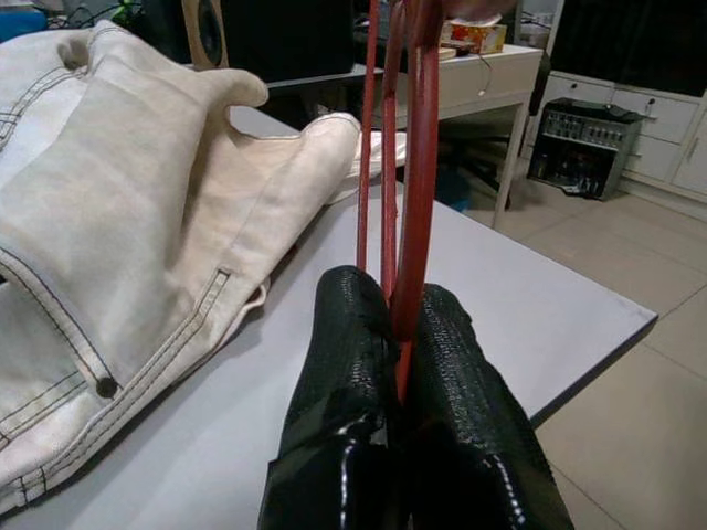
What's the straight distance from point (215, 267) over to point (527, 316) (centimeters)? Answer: Roughly 20.2 centimeters in a straight line.
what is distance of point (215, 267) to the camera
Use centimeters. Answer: I'd say 27.3 centimeters.
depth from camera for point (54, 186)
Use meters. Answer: Looks like 0.217 meters.
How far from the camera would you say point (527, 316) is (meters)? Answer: It's 0.294 meters away.
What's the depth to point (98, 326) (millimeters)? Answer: Looks like 204 millimeters.
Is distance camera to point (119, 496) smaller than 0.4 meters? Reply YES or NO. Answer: YES.
